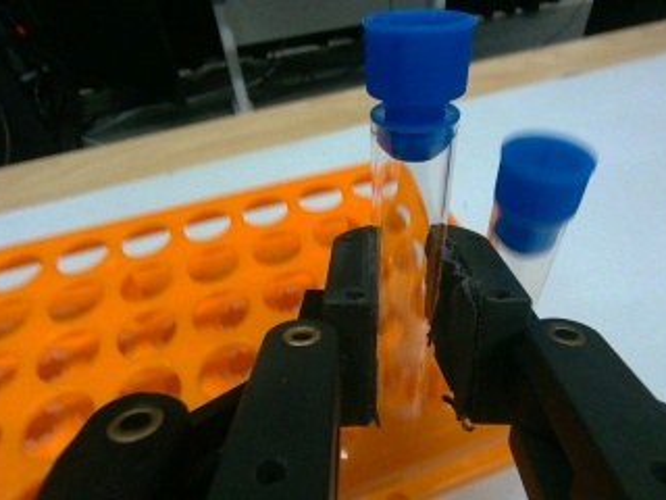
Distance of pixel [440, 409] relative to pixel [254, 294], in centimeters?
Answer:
About 7.3 cm.
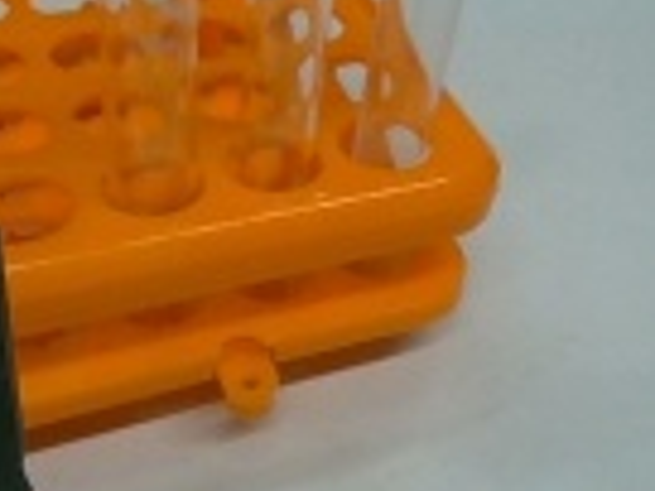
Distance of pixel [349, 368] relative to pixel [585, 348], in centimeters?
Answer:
About 5.4 cm.
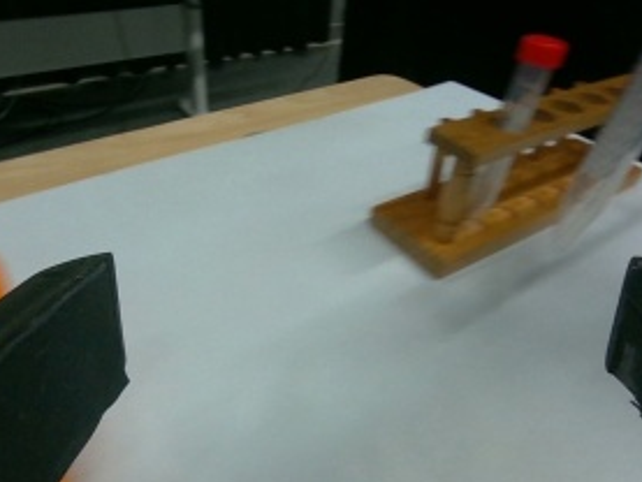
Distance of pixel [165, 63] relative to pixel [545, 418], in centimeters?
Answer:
About 223.5 cm.
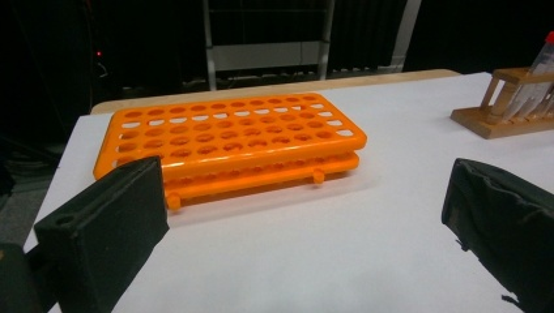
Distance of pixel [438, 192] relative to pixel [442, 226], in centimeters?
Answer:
About 5.0 cm.
